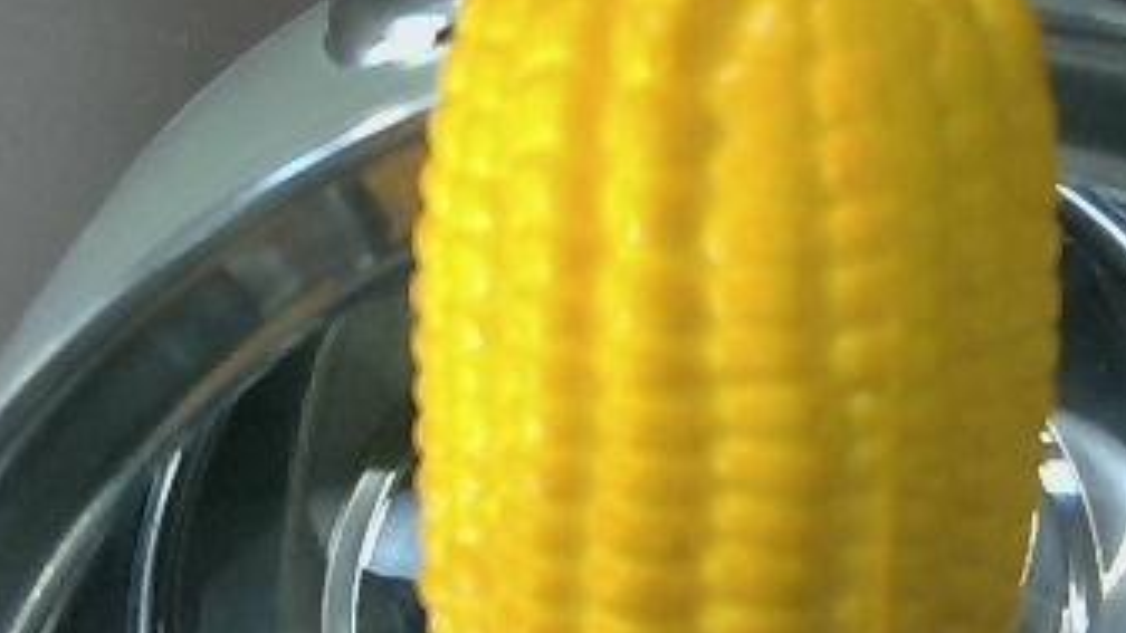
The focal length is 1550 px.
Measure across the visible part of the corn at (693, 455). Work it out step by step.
Real size ≈ 4.8 cm
Edge pixels: (420, 455), (1037, 455)
Size in the image = 1037 − 420 = 617 px
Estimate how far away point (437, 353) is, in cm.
12.2
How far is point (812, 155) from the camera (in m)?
0.107
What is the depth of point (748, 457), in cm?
10.9
